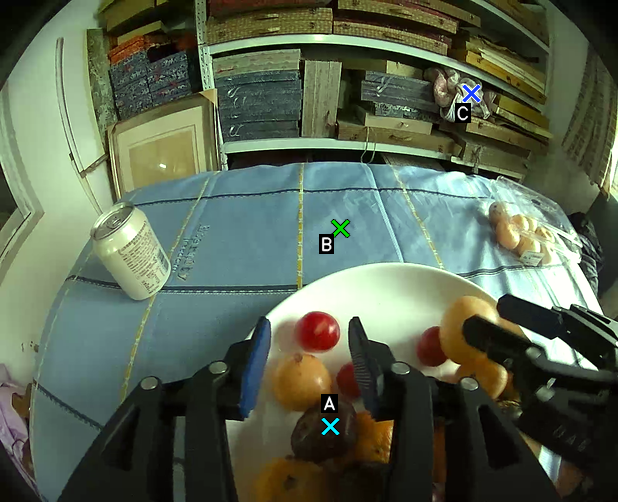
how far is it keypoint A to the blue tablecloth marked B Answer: 22.1 centimeters
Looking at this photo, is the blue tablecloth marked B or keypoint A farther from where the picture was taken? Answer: the blue tablecloth marked B
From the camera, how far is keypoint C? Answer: 70.9 centimeters
